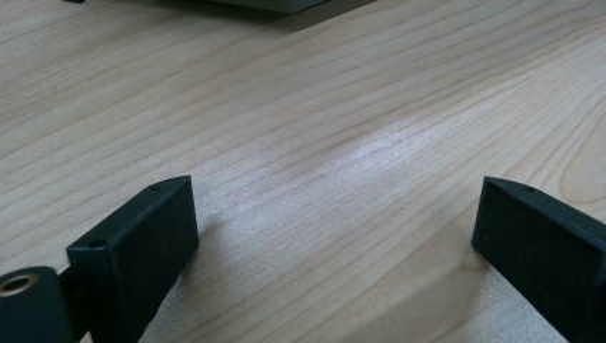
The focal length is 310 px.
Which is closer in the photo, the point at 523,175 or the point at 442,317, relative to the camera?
the point at 442,317

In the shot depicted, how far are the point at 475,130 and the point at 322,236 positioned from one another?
0.07 m

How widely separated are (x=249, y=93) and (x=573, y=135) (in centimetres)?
13.2

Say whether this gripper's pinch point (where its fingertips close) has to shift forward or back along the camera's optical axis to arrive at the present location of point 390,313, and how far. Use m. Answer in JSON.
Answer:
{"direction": "back", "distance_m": 0.020}

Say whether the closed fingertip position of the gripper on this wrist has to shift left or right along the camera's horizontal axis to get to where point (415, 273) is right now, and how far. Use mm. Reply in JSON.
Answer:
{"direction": "right", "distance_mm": 26}

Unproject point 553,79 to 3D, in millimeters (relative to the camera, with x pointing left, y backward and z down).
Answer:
(-109, -134, -40)

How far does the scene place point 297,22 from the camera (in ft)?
0.50

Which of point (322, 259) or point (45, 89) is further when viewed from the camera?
point (45, 89)

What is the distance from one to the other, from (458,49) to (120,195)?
0.16m

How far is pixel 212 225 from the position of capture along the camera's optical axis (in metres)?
0.10

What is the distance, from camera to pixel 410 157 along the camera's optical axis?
0.12m

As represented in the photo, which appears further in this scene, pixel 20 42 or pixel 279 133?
pixel 20 42

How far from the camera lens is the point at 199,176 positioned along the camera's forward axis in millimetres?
116

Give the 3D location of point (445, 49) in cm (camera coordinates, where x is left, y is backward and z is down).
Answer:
(-6.6, -14.4, -5.7)

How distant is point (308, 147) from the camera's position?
12.0 centimetres

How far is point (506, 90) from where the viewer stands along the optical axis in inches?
5.20

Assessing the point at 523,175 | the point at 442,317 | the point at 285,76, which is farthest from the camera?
the point at 285,76

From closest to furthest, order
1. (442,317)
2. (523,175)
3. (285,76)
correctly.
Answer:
(442,317), (523,175), (285,76)

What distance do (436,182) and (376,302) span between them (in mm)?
48

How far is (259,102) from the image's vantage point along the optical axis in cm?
13.0

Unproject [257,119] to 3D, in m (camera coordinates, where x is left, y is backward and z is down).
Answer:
(0.018, -0.126, -0.021)

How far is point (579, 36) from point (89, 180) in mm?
223

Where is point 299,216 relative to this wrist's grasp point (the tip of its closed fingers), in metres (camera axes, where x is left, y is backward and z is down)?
(0.011, 0.006, 0.008)

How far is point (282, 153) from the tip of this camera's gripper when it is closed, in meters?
0.02

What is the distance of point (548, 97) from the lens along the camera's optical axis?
0.13m

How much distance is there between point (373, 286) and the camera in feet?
0.32
